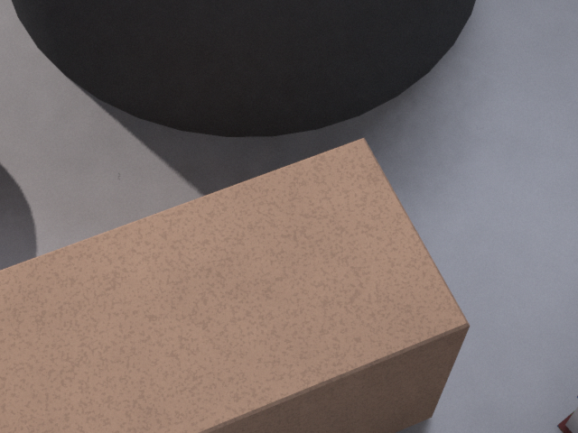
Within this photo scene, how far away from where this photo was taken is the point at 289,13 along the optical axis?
39.4 cm

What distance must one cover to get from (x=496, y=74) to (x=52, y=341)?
21.9 centimetres

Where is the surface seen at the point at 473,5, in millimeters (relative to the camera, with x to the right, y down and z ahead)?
(71, -81, 485)

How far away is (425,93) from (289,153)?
0.058 meters

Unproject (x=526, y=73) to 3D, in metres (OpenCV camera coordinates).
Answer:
(0.090, -0.054, 0.479)

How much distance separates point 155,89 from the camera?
1.443ft

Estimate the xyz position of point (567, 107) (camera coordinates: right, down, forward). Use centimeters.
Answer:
(10.4, -4.1, 47.2)

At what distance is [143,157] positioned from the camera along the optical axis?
0.453m

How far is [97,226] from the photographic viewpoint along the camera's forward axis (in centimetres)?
43.8

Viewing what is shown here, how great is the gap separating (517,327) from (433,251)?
0.039 m

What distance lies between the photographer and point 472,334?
42.5 centimetres

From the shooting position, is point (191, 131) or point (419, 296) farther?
point (191, 131)

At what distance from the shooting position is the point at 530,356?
42.2 centimetres

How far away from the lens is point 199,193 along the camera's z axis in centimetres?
44.7

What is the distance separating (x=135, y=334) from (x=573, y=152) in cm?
19.9

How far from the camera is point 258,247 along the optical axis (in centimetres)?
35.3

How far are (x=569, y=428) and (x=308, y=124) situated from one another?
0.463 feet

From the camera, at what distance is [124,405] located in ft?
1.078

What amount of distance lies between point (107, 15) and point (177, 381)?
138mm

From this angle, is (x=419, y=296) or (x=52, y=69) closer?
(x=419, y=296)
